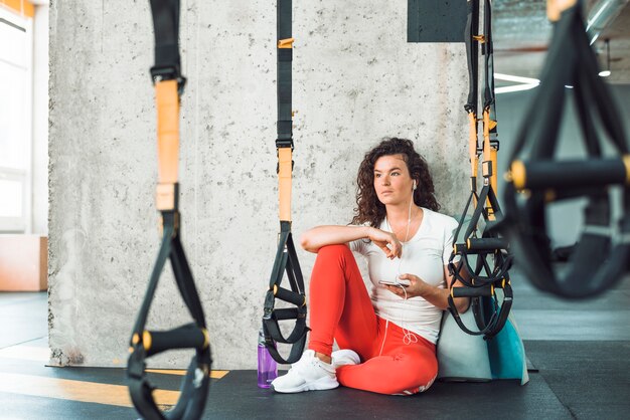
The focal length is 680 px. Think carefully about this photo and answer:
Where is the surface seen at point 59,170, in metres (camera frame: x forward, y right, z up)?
(3.56, -1.34, 0.21)

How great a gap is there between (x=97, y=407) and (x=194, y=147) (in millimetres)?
1384

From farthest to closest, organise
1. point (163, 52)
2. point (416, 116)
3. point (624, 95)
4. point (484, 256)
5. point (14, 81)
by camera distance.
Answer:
point (624, 95), point (14, 81), point (416, 116), point (484, 256), point (163, 52)

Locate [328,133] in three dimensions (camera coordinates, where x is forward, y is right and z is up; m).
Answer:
(3.40, 0.07, 0.39)

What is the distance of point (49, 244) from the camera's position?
3.53 metres

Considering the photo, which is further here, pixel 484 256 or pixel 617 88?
pixel 617 88

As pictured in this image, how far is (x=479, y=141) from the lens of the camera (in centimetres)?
345

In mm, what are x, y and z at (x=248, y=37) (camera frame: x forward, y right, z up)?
(3445, -342, 881)

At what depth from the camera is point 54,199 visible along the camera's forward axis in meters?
3.55

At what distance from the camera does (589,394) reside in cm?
296

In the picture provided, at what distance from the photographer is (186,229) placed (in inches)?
136

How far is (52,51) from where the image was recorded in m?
3.56

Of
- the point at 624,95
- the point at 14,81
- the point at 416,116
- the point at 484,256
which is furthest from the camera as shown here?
the point at 624,95

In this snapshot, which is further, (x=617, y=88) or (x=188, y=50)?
(x=617, y=88)

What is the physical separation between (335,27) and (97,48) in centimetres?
125

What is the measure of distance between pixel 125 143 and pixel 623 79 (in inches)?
520

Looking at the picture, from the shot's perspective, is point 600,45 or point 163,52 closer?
point 163,52

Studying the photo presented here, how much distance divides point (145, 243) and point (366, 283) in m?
1.16

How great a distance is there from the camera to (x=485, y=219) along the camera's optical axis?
8.21ft

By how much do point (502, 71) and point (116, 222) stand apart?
11.3 meters

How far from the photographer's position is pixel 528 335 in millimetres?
4871

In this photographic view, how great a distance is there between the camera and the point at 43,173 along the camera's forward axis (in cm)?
1005

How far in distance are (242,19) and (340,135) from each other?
78 centimetres
